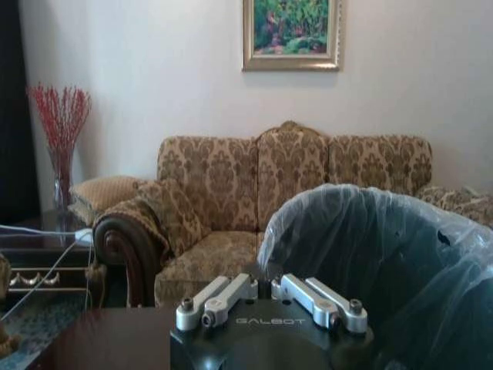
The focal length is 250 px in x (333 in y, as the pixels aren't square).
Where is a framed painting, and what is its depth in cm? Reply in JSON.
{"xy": [290, 35], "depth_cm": 203.5}
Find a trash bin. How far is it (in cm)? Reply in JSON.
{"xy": [414, 260], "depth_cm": 27.1}
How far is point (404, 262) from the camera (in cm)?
27.7
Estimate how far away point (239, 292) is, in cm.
15.1
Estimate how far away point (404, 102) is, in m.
2.074
